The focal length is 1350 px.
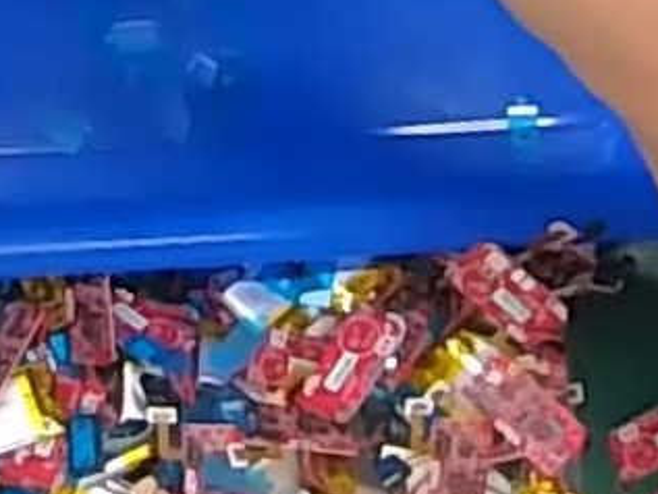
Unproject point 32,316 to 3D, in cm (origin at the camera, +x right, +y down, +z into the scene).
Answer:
(-7.1, 1.7, 31.8)

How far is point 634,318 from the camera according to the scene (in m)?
0.369

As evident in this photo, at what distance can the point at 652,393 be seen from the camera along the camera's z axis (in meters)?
0.371

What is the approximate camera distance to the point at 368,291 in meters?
0.338

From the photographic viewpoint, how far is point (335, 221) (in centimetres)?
37.0

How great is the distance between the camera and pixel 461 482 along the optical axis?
333 mm

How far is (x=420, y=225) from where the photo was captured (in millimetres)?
368

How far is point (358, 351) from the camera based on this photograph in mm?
329

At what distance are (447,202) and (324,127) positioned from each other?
3.8cm

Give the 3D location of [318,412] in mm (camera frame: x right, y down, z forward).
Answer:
(-3, 39, 321)

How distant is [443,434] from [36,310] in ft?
0.335

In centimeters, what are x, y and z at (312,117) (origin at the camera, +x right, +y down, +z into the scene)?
(-0.5, -3.5, 36.6)

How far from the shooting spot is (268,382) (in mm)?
329

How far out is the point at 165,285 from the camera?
1.104ft

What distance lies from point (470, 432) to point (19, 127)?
0.139 metres

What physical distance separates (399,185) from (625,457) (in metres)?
0.093

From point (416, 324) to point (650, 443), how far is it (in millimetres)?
73
